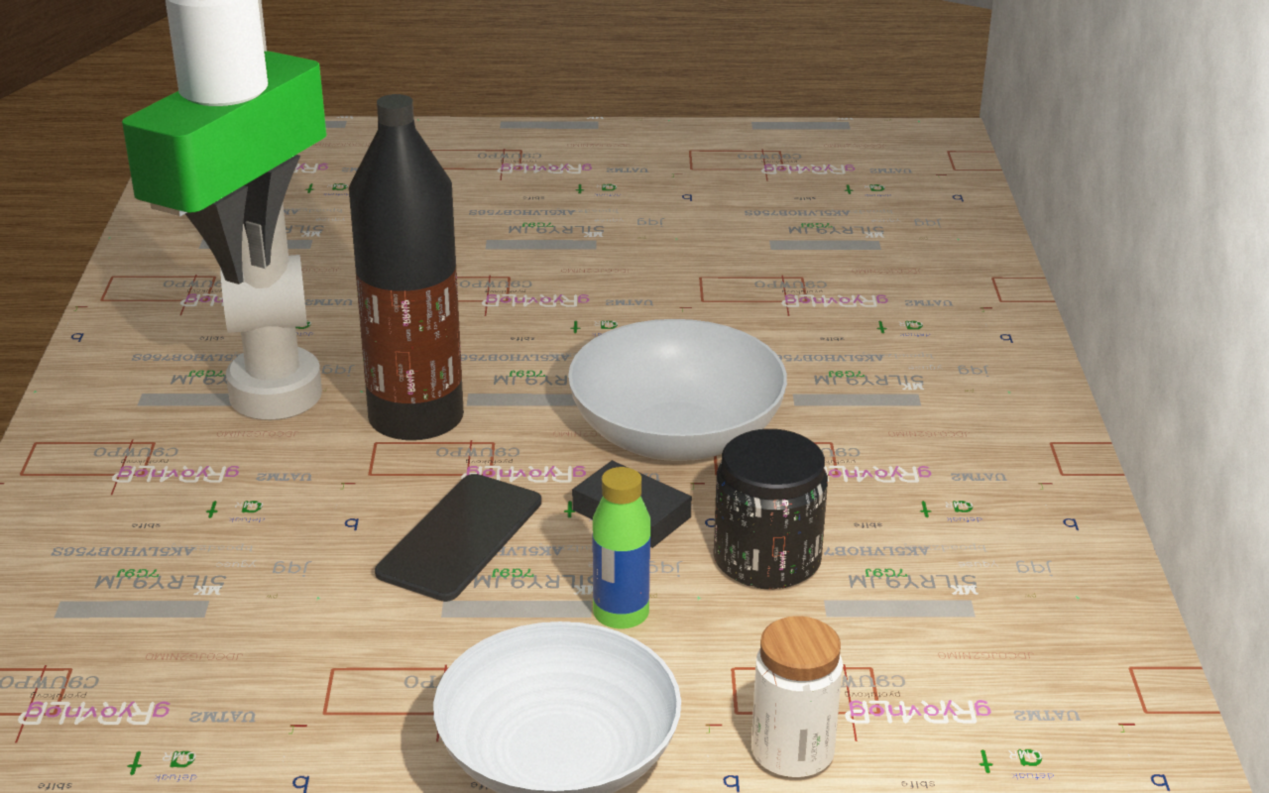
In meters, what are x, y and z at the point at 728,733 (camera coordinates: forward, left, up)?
(1.353, -0.069, -0.246)

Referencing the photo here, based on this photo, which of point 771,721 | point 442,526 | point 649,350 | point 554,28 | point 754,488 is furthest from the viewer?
point 554,28

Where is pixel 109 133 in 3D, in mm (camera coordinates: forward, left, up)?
(4217, 1197, 600)

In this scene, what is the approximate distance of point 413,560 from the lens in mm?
1508

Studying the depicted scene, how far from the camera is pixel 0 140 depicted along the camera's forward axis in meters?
4.182

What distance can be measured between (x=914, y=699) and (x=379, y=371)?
562 millimetres

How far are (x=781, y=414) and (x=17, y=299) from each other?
230.6cm

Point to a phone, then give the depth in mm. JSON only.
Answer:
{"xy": [458, 537], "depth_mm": 1534}

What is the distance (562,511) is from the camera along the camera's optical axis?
1579 mm

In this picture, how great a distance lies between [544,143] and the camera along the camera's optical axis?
7.198ft

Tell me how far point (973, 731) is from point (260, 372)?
724 mm

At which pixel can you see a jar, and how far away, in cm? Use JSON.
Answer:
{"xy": [770, 509], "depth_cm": 144.3}

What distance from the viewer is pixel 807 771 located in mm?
1306

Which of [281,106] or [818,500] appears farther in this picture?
[818,500]

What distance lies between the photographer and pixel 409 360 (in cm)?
162.2

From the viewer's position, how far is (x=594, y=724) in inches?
53.31

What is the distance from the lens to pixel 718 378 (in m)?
1.727

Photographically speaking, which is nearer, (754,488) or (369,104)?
(754,488)

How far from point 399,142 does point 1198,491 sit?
2.299ft
